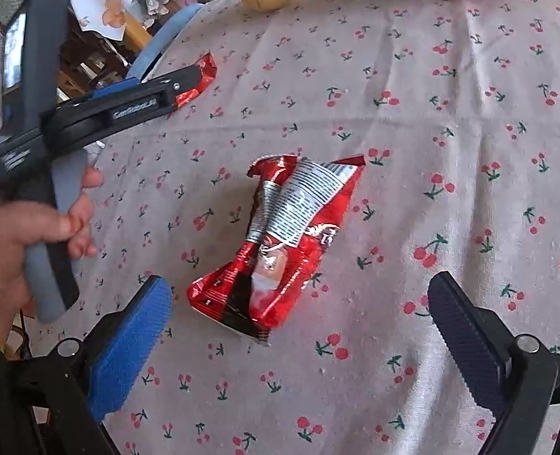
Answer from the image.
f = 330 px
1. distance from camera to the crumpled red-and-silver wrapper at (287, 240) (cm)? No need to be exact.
16 cm
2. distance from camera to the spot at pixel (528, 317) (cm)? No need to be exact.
11 cm
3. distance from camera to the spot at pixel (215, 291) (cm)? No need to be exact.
16 cm
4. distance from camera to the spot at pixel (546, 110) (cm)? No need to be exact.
13 cm
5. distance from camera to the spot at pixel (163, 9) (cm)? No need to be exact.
123 cm
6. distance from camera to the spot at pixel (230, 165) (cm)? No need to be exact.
24 cm
